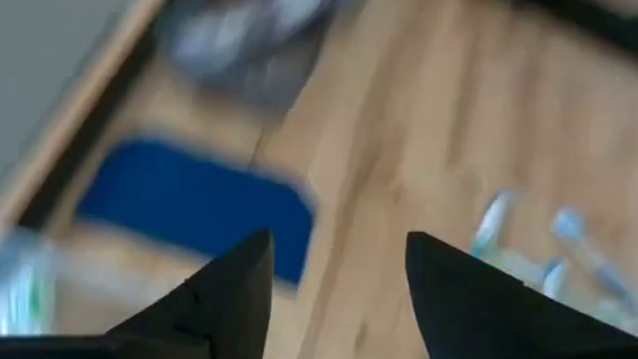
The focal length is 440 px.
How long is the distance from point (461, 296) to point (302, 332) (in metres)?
0.308

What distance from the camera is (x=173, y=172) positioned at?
0.380 meters

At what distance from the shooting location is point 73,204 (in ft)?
1.137

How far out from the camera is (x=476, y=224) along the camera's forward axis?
1.475ft

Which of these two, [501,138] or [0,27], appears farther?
[0,27]

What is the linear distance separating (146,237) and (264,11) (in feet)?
0.787

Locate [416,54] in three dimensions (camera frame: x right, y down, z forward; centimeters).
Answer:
(11.3, -14.7, 51.2)

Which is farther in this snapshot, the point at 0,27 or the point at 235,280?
the point at 0,27

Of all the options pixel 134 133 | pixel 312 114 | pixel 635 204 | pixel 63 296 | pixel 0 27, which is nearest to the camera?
pixel 63 296

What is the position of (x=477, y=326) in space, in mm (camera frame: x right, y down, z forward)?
(26, 24, 74)

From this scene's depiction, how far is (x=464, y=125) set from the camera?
493 mm

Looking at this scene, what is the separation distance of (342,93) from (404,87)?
7.5 cm

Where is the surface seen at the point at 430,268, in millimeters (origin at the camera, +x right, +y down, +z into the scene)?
(23, 18, 91)

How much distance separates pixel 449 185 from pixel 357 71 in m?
0.158

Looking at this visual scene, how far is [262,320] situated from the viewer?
9.0 centimetres

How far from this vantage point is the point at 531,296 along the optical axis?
0.073 metres

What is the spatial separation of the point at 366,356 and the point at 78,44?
4.353ft

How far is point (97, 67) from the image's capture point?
0.389 m

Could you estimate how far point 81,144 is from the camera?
36.1 centimetres

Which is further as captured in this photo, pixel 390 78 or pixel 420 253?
pixel 390 78

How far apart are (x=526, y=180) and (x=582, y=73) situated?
8.05 inches

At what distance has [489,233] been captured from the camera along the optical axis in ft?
1.458

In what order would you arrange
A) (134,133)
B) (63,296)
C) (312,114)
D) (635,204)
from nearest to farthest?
(63,296) → (134,133) → (312,114) → (635,204)
